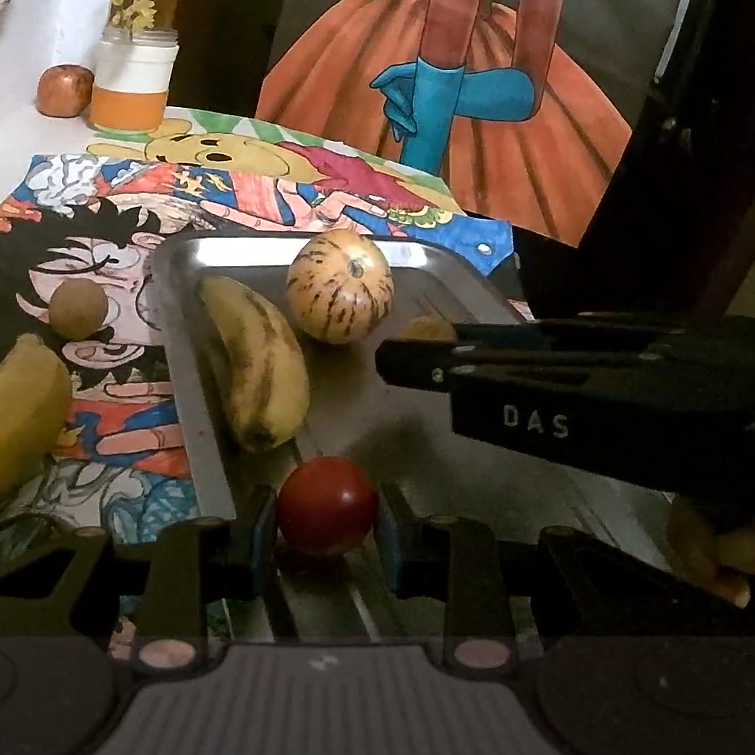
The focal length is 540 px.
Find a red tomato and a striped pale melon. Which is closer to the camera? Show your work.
Red tomato: at (327, 504), depth ≈ 14.7 cm
Striped pale melon: at (340, 285), depth ≈ 23.5 cm
Compare the depths: 14.7 < 23.5
Closer: red tomato
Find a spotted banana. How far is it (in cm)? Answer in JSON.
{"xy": [259, 365], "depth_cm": 19.5}
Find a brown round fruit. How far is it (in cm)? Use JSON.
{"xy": [79, 308], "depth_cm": 21.0}
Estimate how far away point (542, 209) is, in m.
0.828
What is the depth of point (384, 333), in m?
0.282
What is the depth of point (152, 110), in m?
0.468
